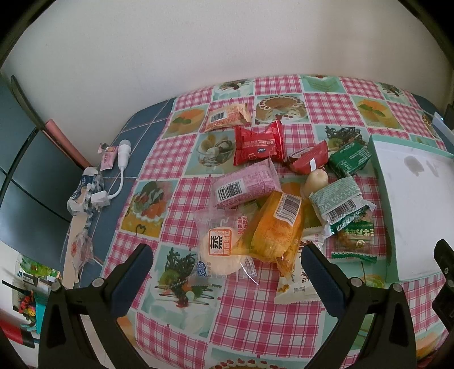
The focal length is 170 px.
Input: To keep a tool well away from the red packet near (252, 146), on which side of the green-white packet near (339, 203) should it wait, right or left in the image?
Output: right
Input: Suppose the green-white packet near (339, 203) was accidentally set down in the pink packet near (257, 180)'s spot. To return it, should it go left or right in this view?
Output: right
Input: Would a depth camera at this viewpoint give the red packet near (252, 146) a greater depth reading than the yellow packet near (275, 228)?
Output: yes
Input: Using screen coordinates where y increases downward, is the dy needed to move a cursor from the yellow packet near (275, 228) to the red packet near (252, 146) negative or positive?
Output: negative
Input: Which of the red packet near (252, 146) or the yellow packet near (275, 228) sits with a smaller gap to the image's upper border?
Output: the red packet
